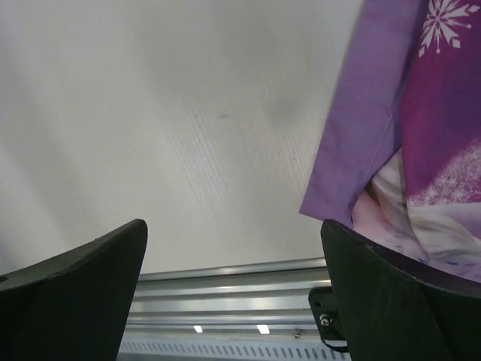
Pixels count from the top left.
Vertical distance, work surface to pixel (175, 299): 0 cm
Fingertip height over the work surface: 14 cm
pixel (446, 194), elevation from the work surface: 2 cm
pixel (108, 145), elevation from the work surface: 0 cm
